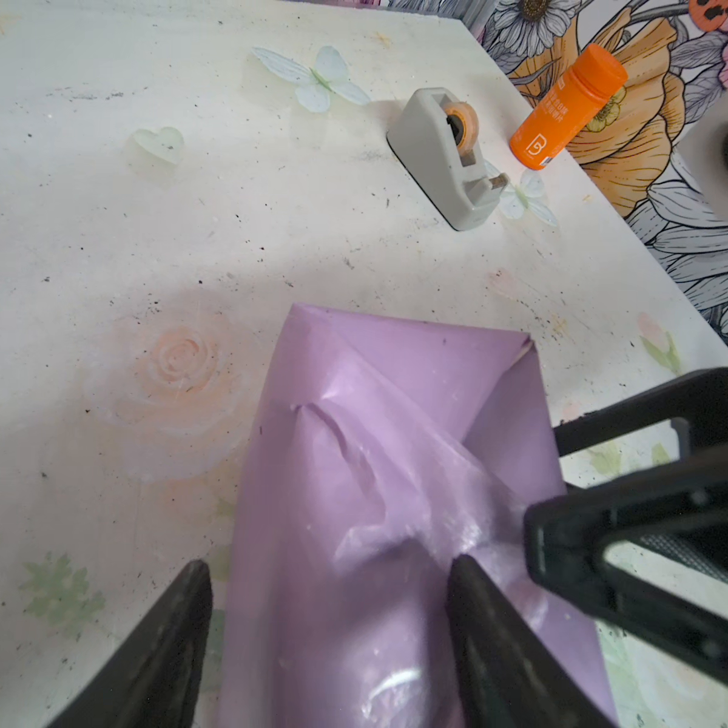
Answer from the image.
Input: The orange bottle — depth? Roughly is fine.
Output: approx. 405 millimeters
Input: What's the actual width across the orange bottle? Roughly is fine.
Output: approx. 51 millimeters
